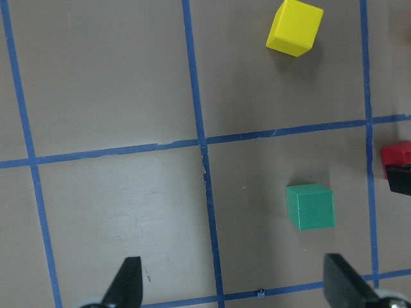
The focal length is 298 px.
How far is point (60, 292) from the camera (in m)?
0.447
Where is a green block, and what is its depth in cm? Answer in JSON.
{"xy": [311, 207], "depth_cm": 39.4}
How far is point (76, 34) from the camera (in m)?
0.407
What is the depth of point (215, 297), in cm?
45.6
